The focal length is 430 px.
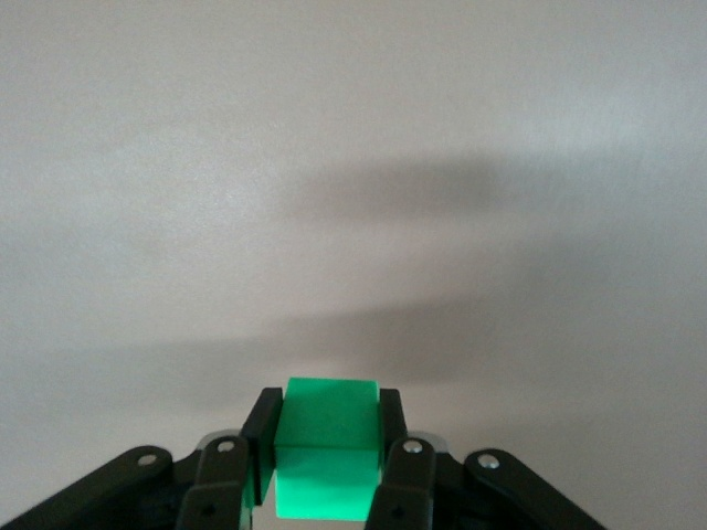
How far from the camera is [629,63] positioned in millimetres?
227

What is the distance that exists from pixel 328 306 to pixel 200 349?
79mm

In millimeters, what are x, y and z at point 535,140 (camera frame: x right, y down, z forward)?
(98, -71, 233)

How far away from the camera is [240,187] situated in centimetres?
23.4

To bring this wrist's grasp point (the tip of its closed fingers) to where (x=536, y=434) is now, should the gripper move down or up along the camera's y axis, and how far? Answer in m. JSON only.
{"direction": "down", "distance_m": 0.040}

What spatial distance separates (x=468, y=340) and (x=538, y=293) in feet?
0.160

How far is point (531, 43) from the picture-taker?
22.4cm

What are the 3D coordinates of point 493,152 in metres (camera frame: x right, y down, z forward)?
(0.075, -0.064, 0.234)

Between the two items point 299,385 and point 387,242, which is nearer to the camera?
point 299,385

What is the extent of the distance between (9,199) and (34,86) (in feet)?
0.203

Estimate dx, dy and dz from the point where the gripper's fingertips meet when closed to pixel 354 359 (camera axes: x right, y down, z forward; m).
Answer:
(0.009, -0.009, 0.088)

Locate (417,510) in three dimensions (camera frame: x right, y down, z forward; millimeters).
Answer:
(12, 49, 86)

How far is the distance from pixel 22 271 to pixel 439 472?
0.251 m

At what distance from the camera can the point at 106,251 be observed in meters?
0.238

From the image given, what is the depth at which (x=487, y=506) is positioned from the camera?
0.101m

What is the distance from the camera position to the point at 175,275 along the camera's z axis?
24.1cm

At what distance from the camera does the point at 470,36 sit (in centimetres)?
22.3

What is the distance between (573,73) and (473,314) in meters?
0.142

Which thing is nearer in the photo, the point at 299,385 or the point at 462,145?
the point at 299,385

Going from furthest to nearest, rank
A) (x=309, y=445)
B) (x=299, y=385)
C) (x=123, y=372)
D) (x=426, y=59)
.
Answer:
(x=123, y=372)
(x=426, y=59)
(x=299, y=385)
(x=309, y=445)

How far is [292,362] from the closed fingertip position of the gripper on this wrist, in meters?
0.092

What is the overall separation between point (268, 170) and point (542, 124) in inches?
5.96

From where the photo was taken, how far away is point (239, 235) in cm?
23.9

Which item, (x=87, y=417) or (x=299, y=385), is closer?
(x=299, y=385)

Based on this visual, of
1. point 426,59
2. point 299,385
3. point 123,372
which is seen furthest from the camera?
point 123,372

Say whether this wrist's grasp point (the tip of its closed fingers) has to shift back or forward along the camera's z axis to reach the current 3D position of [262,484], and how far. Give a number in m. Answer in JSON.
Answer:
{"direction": "back", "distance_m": 0.036}

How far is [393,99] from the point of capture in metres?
0.228
